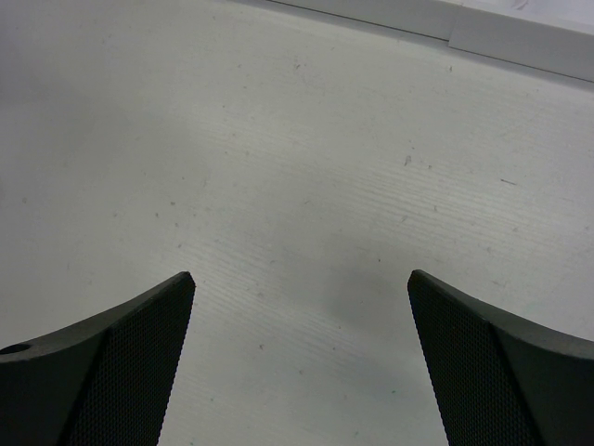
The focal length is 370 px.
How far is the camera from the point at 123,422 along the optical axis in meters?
0.09

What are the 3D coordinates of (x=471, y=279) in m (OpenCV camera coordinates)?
(0.105, 0.032, 0.228)

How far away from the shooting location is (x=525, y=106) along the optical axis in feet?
0.74

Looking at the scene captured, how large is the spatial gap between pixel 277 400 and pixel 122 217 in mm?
177

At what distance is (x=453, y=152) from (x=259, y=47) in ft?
0.51

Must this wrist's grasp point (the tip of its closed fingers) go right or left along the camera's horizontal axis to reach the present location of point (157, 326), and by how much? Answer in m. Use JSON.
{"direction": "left", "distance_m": 0.045}

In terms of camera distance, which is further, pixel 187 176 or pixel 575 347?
pixel 187 176

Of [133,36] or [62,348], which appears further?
[133,36]

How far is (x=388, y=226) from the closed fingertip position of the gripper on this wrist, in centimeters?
10.8

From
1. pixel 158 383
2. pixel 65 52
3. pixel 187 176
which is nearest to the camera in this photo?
pixel 158 383

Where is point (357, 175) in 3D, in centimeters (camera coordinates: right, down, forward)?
(3.6, -3.6, 24.4)

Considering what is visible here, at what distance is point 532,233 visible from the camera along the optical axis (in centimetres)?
22.2

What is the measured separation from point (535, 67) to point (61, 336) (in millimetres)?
272

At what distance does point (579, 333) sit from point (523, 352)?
18.9 cm

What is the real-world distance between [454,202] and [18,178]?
1.117 feet

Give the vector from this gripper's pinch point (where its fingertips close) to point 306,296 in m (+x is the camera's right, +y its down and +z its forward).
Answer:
(0.003, 0.028, 0.099)

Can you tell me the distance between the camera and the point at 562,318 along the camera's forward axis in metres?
0.22

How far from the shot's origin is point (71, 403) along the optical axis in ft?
0.24

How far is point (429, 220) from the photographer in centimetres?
23.5

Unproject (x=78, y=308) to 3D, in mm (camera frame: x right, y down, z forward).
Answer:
(-178, 62, 284)

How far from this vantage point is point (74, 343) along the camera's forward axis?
0.08 meters

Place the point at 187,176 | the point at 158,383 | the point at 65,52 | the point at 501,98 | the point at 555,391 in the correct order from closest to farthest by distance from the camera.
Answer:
the point at 555,391
the point at 158,383
the point at 501,98
the point at 187,176
the point at 65,52

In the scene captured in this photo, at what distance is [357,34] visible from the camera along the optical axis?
247 mm

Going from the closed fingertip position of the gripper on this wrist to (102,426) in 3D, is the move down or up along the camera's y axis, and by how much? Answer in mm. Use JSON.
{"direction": "down", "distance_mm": 28}

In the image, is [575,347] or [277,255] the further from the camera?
[277,255]

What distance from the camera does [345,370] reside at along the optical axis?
0.24m

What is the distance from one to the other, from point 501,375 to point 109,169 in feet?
0.96
